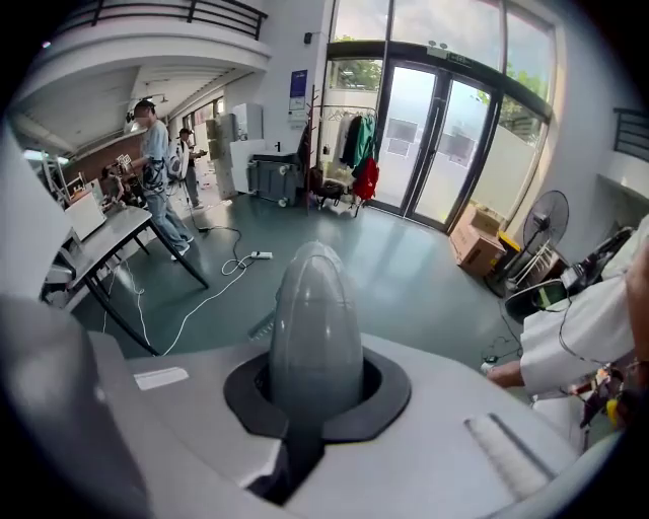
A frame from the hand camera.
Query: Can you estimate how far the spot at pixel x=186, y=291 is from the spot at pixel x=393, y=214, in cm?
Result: 301.6 cm
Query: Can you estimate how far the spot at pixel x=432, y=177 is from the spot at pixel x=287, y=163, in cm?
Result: 222.4 cm
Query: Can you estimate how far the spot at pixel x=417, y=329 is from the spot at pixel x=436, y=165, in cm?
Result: 225.0 cm
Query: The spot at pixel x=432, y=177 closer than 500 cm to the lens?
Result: yes
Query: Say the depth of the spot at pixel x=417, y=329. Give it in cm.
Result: 100.0 cm
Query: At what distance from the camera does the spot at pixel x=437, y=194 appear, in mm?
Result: 1992 mm
